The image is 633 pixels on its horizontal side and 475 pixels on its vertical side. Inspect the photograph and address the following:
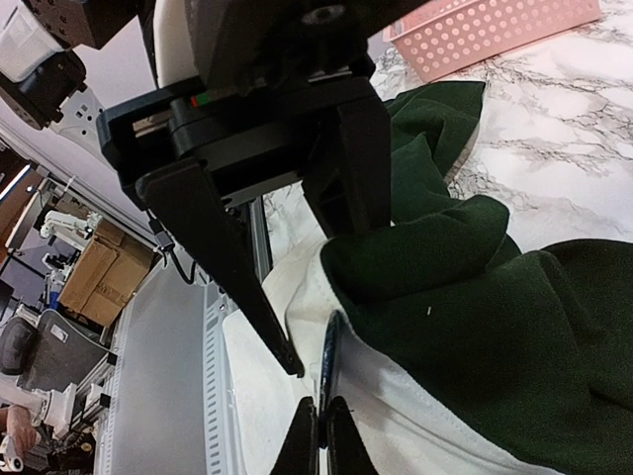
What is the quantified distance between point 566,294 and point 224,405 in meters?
0.361

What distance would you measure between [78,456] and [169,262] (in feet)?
3.258

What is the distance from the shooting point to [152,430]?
0.421m

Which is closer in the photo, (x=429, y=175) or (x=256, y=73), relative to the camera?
(x=256, y=73)

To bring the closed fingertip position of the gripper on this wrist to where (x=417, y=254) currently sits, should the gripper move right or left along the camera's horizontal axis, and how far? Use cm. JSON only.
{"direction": "right", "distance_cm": 3.1}

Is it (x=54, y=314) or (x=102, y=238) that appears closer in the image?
(x=102, y=238)

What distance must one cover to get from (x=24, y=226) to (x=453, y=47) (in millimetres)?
1090

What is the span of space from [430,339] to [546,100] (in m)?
0.298

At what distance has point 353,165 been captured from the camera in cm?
10.8

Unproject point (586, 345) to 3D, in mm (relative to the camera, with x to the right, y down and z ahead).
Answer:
(138, 56, 129)

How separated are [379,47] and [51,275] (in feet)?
11.778

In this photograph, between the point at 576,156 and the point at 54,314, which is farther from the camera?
the point at 54,314

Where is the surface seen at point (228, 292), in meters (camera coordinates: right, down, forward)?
(-0.027, 0.017, 0.098)

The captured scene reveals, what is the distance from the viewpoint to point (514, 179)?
25.0cm

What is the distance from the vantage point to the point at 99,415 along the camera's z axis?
0.587m

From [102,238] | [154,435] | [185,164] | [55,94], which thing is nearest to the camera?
[185,164]

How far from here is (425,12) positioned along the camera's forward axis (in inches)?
18.63

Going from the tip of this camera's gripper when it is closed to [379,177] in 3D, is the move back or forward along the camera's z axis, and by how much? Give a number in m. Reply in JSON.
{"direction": "forward", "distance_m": 0.019}

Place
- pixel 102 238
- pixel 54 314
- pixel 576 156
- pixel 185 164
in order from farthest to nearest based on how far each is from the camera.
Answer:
pixel 54 314
pixel 102 238
pixel 576 156
pixel 185 164

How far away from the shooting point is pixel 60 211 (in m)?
1.009

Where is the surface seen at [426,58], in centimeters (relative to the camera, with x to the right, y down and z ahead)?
(13.7, -22.4, 37.2)

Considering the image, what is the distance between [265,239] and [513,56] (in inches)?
15.98

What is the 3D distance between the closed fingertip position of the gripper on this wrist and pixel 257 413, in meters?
0.254

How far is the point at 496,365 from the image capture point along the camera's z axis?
107 millimetres

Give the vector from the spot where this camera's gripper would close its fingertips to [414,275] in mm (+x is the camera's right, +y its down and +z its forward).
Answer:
(30, -40, 12)

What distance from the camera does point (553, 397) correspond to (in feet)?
0.357

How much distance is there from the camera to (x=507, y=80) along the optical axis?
0.311 meters
